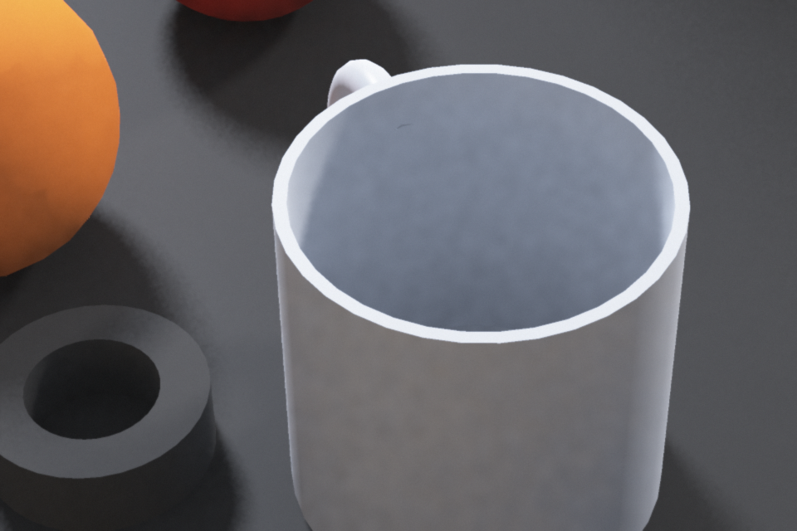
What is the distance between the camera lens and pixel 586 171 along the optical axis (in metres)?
0.489

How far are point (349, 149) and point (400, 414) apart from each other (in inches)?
2.80

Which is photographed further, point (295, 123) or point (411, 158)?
point (295, 123)

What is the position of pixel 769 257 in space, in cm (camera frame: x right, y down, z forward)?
(9.6, -0.2, 55.8)

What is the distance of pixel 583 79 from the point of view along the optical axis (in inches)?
24.11

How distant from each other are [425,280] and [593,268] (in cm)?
4.3

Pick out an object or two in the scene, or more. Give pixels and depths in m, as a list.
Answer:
- mug (477, 250): 0.518 m

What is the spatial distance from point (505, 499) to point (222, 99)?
197 millimetres

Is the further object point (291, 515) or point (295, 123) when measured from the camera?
point (295, 123)

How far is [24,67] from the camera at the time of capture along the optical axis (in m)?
0.511

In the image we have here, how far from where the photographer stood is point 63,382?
0.519m

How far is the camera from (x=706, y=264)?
557mm

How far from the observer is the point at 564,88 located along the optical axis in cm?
47.7

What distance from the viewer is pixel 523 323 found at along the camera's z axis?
533 millimetres

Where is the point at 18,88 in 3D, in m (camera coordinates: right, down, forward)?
(-0.090, -0.042, 0.509)

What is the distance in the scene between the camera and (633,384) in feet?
1.466

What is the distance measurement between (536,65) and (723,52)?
0.054 meters
